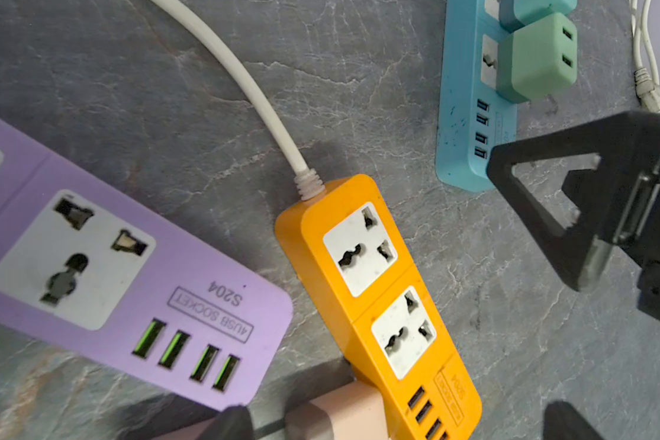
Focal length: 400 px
Question: Which way should the wrist camera pan, left or right, to bring the green plug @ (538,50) to the middle of the image?
[A] right [B] left
Answer: [A] right

Question: Does nudging the orange socket strip toward the right edge of the picture mean closing in on the blue socket block @ (475,114) sideways?
[A] yes [B] no
Answer: [A] yes

Question: After turning this image a quarter turn clockwise, is the orange socket strip below or above the green plug?
[A] above [B] below
Answer: [A] above

Question: Reading the picture as a north-up map, is the blue socket block @ (475,114) further north than the orange socket strip?
[A] yes [B] no
Answer: [A] yes

